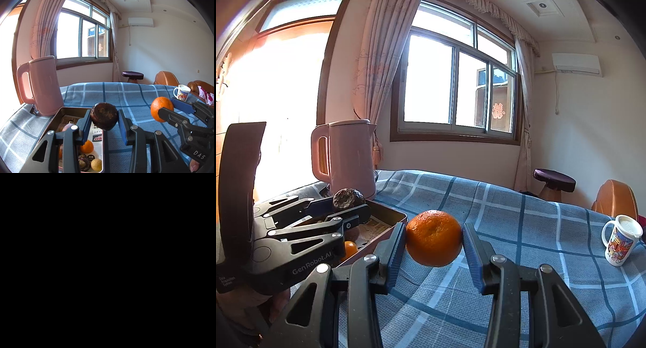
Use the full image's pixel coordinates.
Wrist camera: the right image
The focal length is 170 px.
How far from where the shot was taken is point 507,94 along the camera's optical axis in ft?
6.118

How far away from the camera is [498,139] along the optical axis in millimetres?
1814

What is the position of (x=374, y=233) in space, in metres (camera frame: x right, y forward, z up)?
(-0.118, 0.309, -0.100)

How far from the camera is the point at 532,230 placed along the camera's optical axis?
0.327 m

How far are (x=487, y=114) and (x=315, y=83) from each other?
1738mm

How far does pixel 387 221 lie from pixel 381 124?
3.114 ft

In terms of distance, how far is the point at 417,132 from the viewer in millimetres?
1304

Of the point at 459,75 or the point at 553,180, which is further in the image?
the point at 553,180

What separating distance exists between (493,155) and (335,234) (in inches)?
76.81

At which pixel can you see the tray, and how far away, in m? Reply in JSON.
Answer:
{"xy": [391, 216], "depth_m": 0.331}

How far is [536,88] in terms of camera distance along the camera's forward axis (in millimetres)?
1867

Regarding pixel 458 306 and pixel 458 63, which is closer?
pixel 458 306

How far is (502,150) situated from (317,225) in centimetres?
211.4

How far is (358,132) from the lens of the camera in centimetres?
37.3

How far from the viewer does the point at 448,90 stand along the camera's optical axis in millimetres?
1399

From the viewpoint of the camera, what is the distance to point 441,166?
1505mm

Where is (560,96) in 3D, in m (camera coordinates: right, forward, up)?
(1.853, 1.598, 1.280)

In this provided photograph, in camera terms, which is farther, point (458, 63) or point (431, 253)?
point (458, 63)
